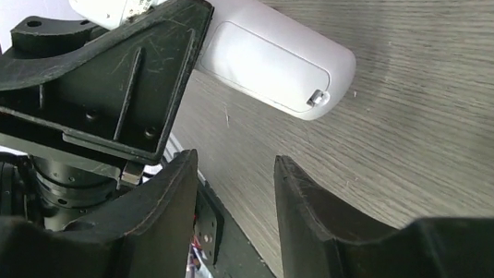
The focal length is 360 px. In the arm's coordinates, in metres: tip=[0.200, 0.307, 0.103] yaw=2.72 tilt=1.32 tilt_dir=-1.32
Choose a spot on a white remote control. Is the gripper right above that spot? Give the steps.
White remote control: at (268, 56)
Where the gripper would land: (395, 152)
Gap right in the image ≈ -0.011 m
Gap up in the image ≈ 0.046 m
Image right, in the arm's axes = (cos(yaw), sin(yaw)) = (cos(2.72), sin(2.72)) = (-0.912, 0.409)
Image up, in the arm's axes = (-sin(yaw), cos(yaw)) = (-0.409, -0.912)
Move = gap right · image right + gap up · image up = -0.011 · (-0.912, 0.409) + 0.046 · (-0.409, -0.912) = (-0.009, -0.046) m
Goal = tip + move = (0.200, 0.307) + (-0.009, -0.046) = (0.191, 0.261) m
Distance to move = √((-0.009)² + (-0.046)²) = 0.047 m
Lined up (within 0.02 m)? 0.047 ≥ 0.02, so no
